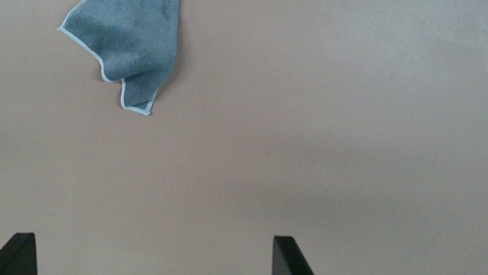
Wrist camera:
Aiming the tool tip at the towel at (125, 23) without moving forward requires 7 centimetres left and 11 centimetres up.
In the pointing direction, the distance still to close between the jaws and the towel is 40 centimetres.
